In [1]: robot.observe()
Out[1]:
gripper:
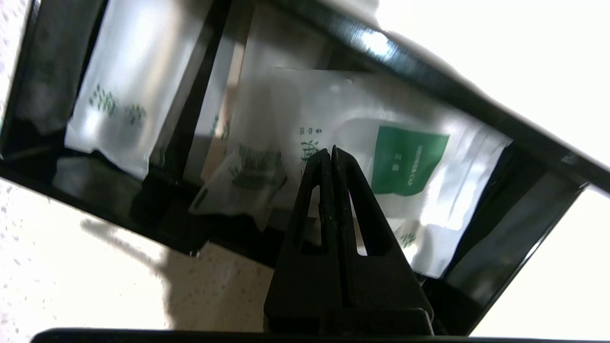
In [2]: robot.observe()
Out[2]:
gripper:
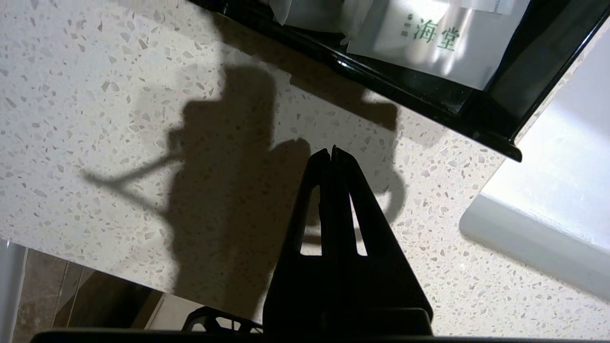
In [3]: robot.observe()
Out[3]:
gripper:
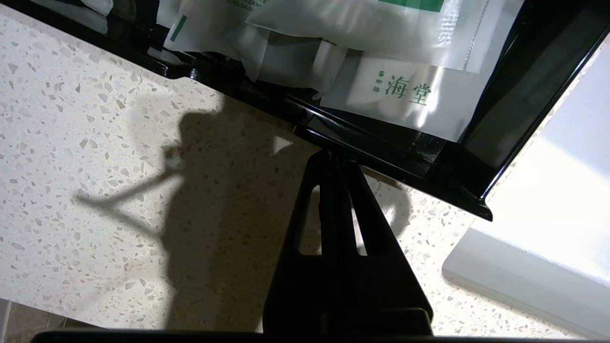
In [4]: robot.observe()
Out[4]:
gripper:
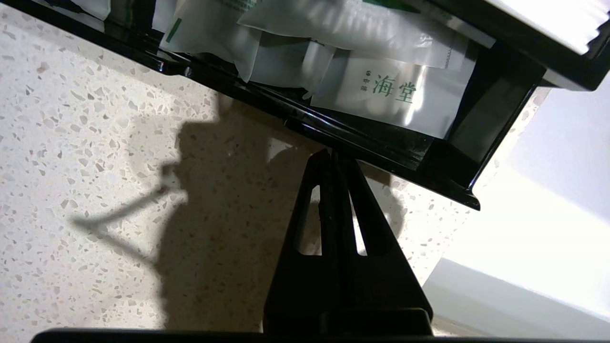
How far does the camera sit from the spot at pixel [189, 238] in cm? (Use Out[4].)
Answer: Its depth is about 18.4 cm.
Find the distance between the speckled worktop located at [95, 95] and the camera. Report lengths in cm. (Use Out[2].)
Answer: Close to 16.4 cm.
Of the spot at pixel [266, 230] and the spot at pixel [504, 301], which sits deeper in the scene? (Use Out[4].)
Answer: The spot at pixel [504, 301] is further away.
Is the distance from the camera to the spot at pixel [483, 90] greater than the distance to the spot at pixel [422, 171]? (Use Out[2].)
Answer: No.
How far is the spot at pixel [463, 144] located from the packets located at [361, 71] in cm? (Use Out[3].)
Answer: Looks like 5.8 cm.
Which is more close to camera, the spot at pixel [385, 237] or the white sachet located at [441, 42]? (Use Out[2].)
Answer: I'd say the spot at pixel [385, 237].
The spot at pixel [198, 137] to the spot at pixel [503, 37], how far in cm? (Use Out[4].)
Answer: Somewhere around 14.1 cm.
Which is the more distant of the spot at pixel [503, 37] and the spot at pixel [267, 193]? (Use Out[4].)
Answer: The spot at pixel [267, 193] is the more distant one.
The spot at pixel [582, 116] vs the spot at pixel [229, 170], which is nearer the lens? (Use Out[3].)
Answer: The spot at pixel [229, 170], it seems.
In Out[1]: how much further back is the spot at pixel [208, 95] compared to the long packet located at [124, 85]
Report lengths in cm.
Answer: 2.1 cm.
